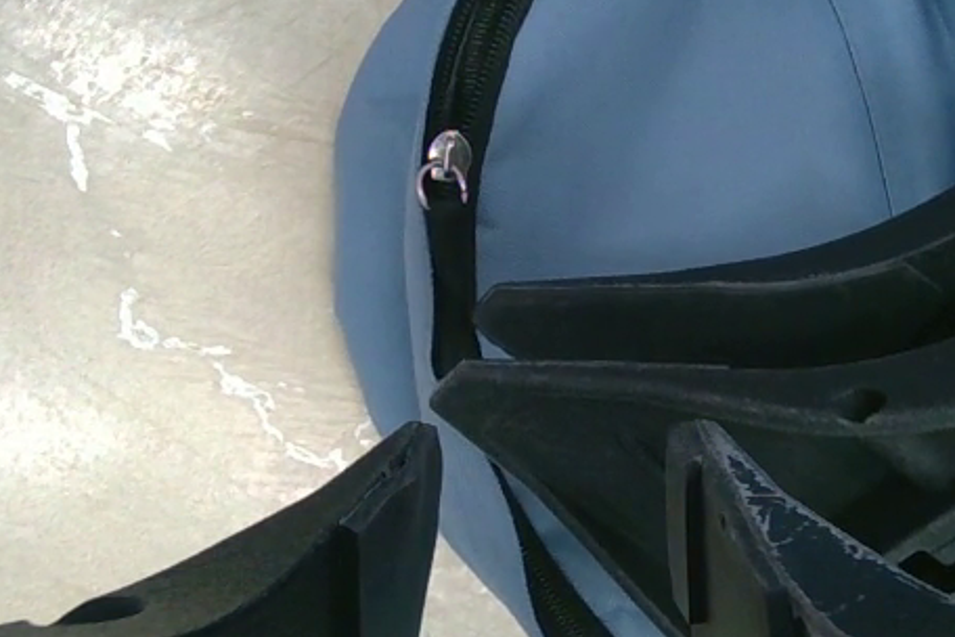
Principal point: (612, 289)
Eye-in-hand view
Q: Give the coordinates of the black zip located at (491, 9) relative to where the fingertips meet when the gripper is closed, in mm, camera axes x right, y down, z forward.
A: (-20, -89, 56)
